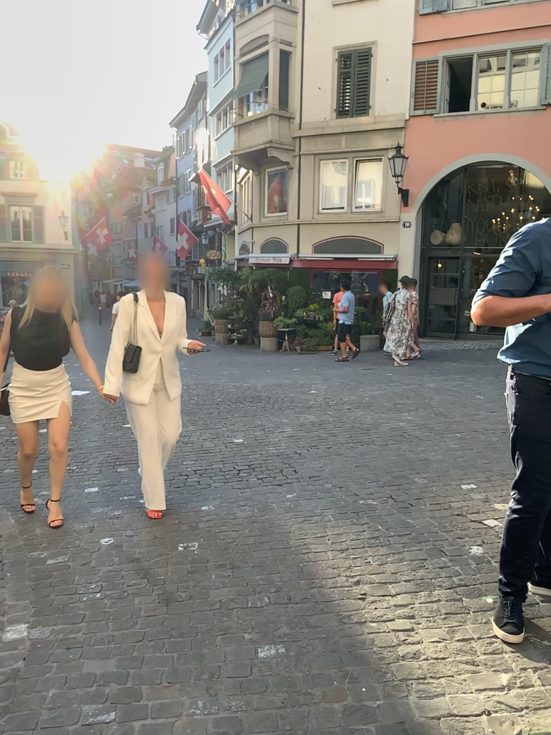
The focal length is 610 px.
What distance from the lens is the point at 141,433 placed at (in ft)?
12.5

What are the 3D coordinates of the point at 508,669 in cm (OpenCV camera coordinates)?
(83, 110, 216)

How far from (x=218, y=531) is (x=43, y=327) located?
1590 millimetres

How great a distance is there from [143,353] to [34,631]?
1.71 meters

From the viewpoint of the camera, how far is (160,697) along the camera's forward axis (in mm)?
2053

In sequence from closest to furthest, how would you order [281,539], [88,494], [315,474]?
1. [281,539]
2. [88,494]
3. [315,474]

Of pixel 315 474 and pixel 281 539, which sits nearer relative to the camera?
pixel 281 539

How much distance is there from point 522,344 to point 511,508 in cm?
66

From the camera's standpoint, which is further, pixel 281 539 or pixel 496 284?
pixel 281 539

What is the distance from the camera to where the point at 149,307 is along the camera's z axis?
3717mm

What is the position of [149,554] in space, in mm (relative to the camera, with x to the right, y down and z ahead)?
(-676, 1052, 3303)

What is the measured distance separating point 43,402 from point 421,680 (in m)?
2.59

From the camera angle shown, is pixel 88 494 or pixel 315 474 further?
pixel 315 474

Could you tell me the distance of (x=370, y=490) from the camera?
4211mm

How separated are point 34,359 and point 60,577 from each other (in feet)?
4.27

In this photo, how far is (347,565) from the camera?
3080mm

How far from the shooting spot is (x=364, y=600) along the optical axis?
2.72 metres

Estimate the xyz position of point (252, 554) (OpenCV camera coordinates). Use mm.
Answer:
(-116, 1036, 3252)

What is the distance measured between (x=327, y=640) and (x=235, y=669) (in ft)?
1.29

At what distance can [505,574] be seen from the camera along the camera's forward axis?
246 centimetres

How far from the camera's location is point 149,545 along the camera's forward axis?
3.43 metres

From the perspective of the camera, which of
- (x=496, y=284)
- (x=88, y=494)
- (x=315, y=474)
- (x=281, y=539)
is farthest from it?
(x=315, y=474)

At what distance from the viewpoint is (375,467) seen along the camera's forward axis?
472 cm
